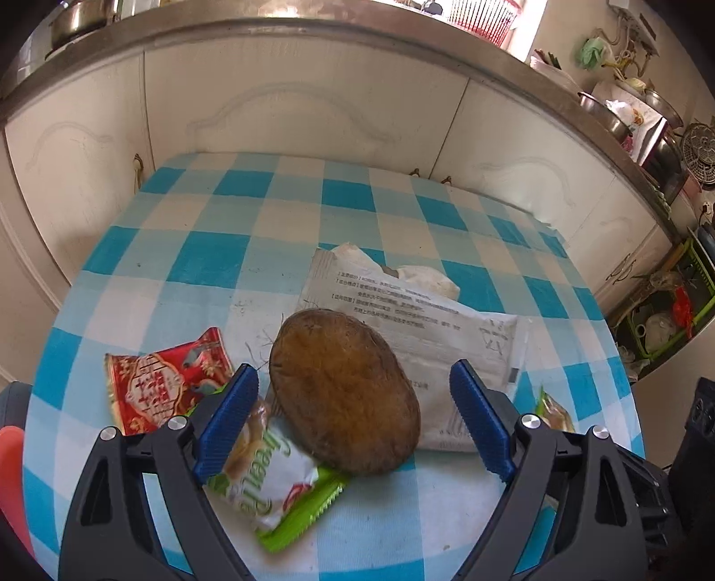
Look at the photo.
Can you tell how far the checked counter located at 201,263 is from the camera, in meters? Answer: 0.181 m.
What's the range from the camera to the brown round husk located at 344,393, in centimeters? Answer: 11.7 cm or so.
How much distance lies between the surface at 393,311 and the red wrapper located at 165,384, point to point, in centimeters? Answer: They're about 12.6 cm apart.
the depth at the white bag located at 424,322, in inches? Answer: Approximately 5.6 in.
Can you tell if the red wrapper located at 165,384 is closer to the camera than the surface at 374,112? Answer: yes
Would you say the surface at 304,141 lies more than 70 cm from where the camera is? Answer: no
